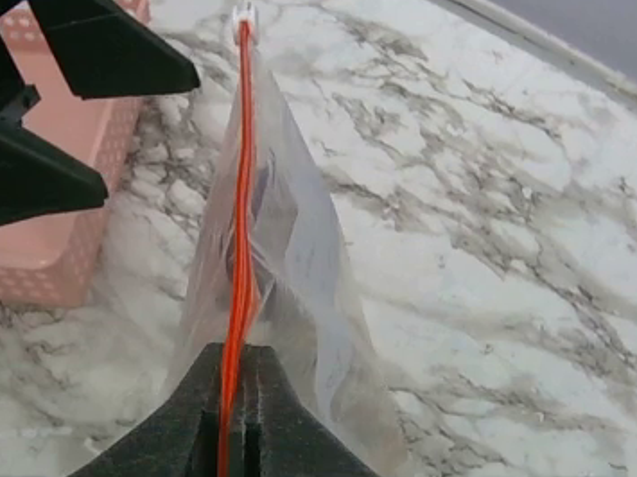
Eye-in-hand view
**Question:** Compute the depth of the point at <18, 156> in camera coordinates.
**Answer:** 245 millimetres

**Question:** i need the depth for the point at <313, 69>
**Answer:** 670 millimetres

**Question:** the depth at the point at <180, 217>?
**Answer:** 571 millimetres

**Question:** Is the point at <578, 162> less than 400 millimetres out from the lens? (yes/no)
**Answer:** no

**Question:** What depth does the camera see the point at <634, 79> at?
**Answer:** 680 millimetres

